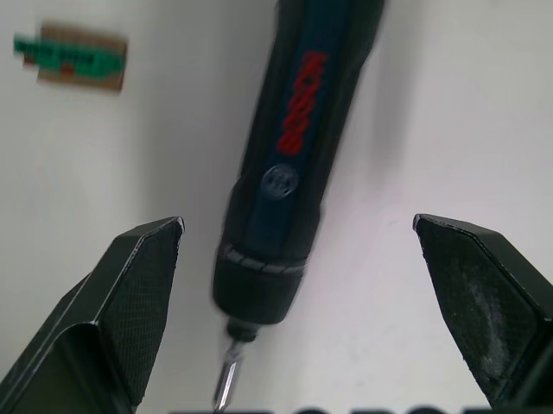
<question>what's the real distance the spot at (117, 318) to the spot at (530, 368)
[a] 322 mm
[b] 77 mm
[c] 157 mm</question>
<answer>[b] 77 mm</answer>
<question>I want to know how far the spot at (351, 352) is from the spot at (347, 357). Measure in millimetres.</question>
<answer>4 mm.</answer>
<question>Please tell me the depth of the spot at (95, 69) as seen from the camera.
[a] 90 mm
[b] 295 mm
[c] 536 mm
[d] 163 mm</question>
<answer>[d] 163 mm</answer>
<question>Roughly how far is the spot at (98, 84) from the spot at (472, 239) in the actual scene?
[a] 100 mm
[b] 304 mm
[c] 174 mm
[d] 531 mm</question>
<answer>[c] 174 mm</answer>
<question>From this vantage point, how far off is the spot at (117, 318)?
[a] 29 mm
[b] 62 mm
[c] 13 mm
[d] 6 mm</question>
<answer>[b] 62 mm</answer>
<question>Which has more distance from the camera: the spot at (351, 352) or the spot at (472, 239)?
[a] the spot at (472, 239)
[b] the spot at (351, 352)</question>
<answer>[b] the spot at (351, 352)</answer>
